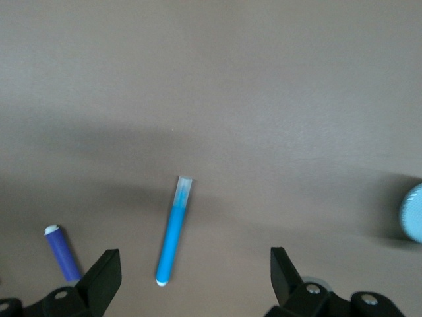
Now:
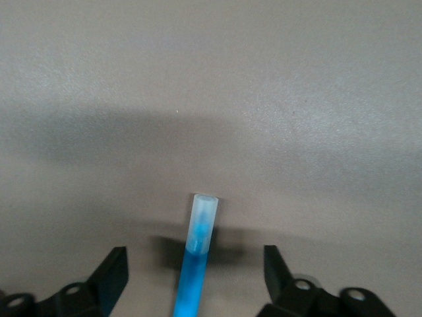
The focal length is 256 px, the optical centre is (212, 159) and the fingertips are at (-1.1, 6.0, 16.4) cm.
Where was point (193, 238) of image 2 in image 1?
[177, 200]
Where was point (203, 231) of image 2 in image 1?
[183, 196]
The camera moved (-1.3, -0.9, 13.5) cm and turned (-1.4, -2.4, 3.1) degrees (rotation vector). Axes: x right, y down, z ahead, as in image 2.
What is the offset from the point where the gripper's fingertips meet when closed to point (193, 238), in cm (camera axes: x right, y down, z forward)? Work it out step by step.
Same point in image 1: (177, 200)
Lens distortion: small
Without the rotation = (177, 200) rotated by (1.4, 2.4, -3.1) degrees = (190, 195)
Shift in y = 195 - 238 = -43 px
Pixels from centre = 195 - 159 = 36 px
Depth = (focal length × move down - pixels from centre × move ahead) / shift = (256 × (-0.9) - 36 × 13.5) / (-43) = (-230.4 - 486) / (-43) = -716.4 / (-43) = 16.7 cm
Right of the camera = (x - centre x) × depth / focal length = (193 - 212) × 16.7 / 256 = -1.2 cm
Down from the camera = (y - centre y) × depth / focal length = (238 - 159) × 16.7 / 256 = 5.2 cm
From the fingertips = (right, down, depth) - fingertips = (-1.2, 5.2, 16.7) - (-1.1, 6.0, 16.4) = (-0.1, -0.8, 0.3) cm
Is that point where the fingertips would close? yes
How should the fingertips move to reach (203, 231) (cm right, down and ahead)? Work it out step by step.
Same point in image 1: (183, 196)
Lens distortion: small
Without the rotation = (183, 196) rotated by (1.4, 2.4, -3.1) degrees = (196, 191)
Shift in y = 191 - 231 = -40 px
Pixels from centre = 191 - 159 = 32 px
Depth = (focal length × move down - pixels from centre × move ahead) / shift = (256 × (-0.9) - 32 × 13.5) / (-40) = (-230.4 - 432) / (-40) = -662.4 / (-40) = 16.6 cm
Right of the camera = (x - centre x) × depth / focal length = (203 - 212) × 16.6 / 256 = -0.6 cm
Down from the camera = (y - centre y) × depth / focal length = (231 - 159) × 16.6 / 256 = 4.7 cm
From the fingertips = (right, down, depth) - fingertips = (-0.6, 4.7, 16.6) - (-1.1, 6.0, 16.4) = (0.5, -1.3, 0.2) cm
Is that point where the fingertips would close? maybe
